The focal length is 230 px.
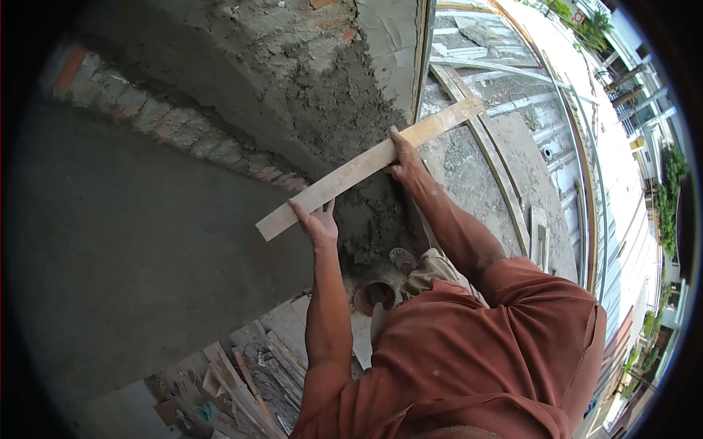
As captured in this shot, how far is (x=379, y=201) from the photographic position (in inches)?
52.61

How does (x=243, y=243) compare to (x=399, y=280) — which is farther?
(x=399, y=280)

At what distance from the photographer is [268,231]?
531 mm

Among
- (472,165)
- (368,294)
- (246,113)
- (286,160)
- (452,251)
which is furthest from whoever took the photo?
(368,294)

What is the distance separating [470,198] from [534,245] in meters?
0.45

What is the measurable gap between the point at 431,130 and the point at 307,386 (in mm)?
606

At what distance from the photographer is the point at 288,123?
59.2cm

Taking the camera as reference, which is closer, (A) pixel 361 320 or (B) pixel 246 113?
(B) pixel 246 113

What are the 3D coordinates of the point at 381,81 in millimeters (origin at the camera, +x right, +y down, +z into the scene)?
(95, -430, 564)

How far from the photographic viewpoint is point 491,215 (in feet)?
3.11

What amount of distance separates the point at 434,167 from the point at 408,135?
54.3cm

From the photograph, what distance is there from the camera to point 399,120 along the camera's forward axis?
2.726 feet

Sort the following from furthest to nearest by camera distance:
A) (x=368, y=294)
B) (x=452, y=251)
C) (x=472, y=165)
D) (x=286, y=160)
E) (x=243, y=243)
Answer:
(x=368, y=294)
(x=472, y=165)
(x=286, y=160)
(x=243, y=243)
(x=452, y=251)

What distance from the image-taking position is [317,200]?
0.53 meters

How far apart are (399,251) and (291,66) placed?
1149 millimetres

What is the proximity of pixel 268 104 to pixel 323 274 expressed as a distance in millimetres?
424

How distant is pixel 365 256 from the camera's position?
1331mm

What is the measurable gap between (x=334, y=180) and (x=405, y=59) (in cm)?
40.5

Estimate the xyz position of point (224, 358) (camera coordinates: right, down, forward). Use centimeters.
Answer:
(-114.3, 120.1, 156.4)

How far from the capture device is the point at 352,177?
52.1 centimetres

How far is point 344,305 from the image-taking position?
442 millimetres

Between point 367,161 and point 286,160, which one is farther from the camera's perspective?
point 286,160

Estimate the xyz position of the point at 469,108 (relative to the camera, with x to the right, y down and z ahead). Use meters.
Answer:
(0.334, -0.330, 0.498)
